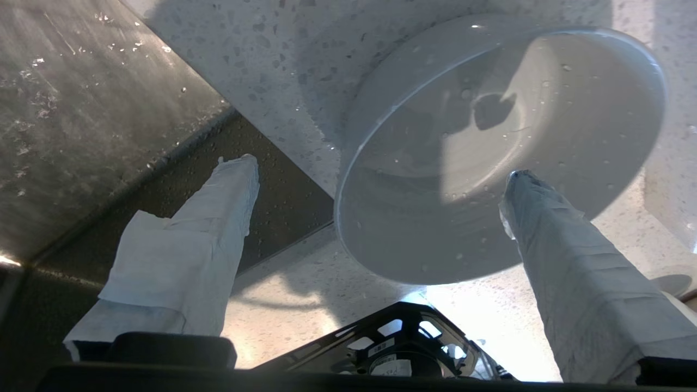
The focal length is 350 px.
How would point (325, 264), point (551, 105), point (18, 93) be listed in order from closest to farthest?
1. point (551, 105)
2. point (325, 264)
3. point (18, 93)

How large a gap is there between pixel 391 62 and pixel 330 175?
0.211 ft

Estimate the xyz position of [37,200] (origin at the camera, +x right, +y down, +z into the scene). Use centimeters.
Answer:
(-36.5, 0.5, 41.1)

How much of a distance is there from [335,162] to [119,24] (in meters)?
0.278

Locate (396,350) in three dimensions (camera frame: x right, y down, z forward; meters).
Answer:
(0.051, 0.165, 0.374)

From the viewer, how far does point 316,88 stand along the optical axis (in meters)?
0.149

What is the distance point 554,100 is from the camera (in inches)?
6.41

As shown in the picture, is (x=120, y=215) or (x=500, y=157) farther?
(x=120, y=215)

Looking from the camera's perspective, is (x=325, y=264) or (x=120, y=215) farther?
(x=120, y=215)

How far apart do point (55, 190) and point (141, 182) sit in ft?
0.334

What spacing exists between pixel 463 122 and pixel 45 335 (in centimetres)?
46.9

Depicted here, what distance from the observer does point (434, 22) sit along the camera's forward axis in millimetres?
137

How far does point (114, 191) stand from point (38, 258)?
0.526 feet

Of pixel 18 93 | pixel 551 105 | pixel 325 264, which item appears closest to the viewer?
pixel 551 105

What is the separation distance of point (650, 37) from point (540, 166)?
6.9 centimetres

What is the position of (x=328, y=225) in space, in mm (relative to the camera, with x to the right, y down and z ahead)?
(-12, 17, 207)

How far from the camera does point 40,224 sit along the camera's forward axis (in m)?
0.432

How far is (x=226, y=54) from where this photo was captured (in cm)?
13.5

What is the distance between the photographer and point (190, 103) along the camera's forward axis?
36.7 cm

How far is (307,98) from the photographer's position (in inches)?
5.96

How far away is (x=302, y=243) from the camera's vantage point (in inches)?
8.36

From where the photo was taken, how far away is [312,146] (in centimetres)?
16.7

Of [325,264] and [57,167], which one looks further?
[57,167]
